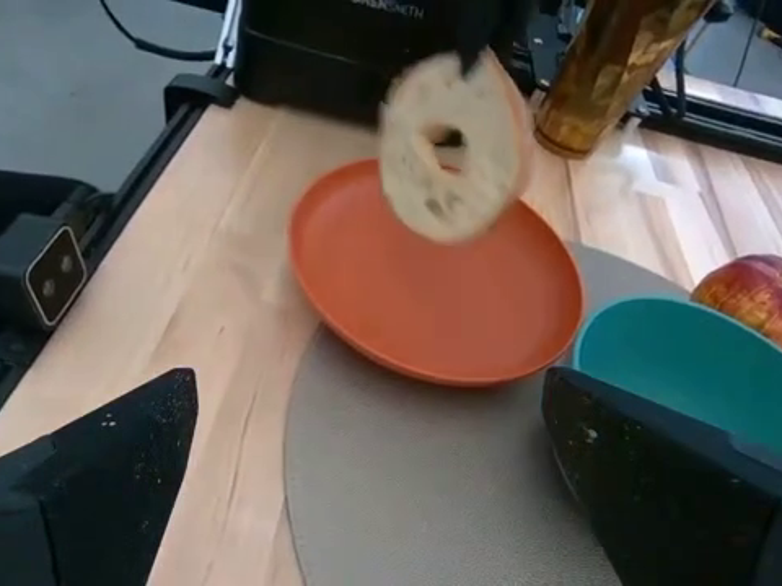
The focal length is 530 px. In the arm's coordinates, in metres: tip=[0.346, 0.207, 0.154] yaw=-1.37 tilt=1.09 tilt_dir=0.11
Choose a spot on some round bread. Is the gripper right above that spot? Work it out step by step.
Round bread: at (448, 204)
Going straight down, the gripper lands: below the picture
Offset right in the picture ≈ 0.068 m
Offset up in the picture ≈ 0.166 m
Picture right, in the arm's axes = (cos(yaw), sin(yaw)) = (cos(-1.37), sin(-1.37)) = (0.199, -0.980)
Picture up, in the arm's axes = (-sin(yaw), cos(yaw)) = (0.980, 0.199)
Move = offset right * picture right + offset up * picture up = 0.068 * (0.199, -0.980) + 0.166 * (0.980, 0.199) = (0.176, -0.034) m
Goal = tip + move = (0.346, 0.207) + (0.176, -0.034) = (0.522, 0.173) m
Length of the move = sqrt(0.176^2 + (-0.034)^2) = 0.179 m
Lined up (within 0.02 m)? 0.179 >= 0.02, so no
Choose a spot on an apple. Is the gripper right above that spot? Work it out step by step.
Apple: at (771, 292)
Going straight down, the gripper lands: below the picture
Offset right in the picture ≈ 0.267 m
Offset up in the picture ≈ 0.146 m
Picture right, in the arm's axes = (cos(yaw), sin(yaw)) = (cos(-1.37), sin(-1.37)) = (0.199, -0.980)
Picture up, in the arm's axes = (-sin(yaw), cos(yaw)) = (0.980, 0.199)
Move = offset right * picture right + offset up * picture up = 0.267 * (0.199, -0.980) + 0.146 * (0.980, 0.199) = (0.196, -0.233) m
Goal = tip + move = (0.346, 0.207) + (0.196, -0.233) = (0.542, -0.026) m
Length of the move = sqrt(0.196^2 + (-0.233)^2) = 0.304 m
Lined up (within 0.02 m)? 0.304 >= 0.02, so no
